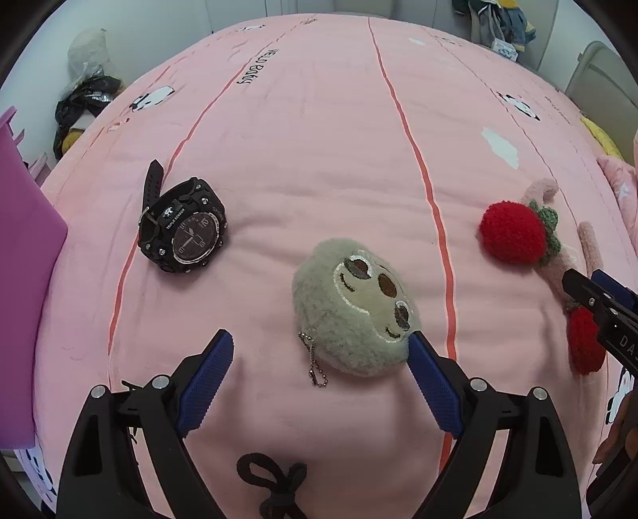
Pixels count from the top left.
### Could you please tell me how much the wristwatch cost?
Can't tell from the photo.

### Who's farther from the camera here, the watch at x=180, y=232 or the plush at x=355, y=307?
the watch

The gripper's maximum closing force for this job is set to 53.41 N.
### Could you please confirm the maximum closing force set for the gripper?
The maximum closing force is set to 53.41 N.

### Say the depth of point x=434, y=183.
19.3cm

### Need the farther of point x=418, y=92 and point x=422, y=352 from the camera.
point x=418, y=92

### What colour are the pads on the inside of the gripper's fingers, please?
Dark blue.

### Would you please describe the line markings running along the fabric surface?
Thin, curving red lines run along the fabric.

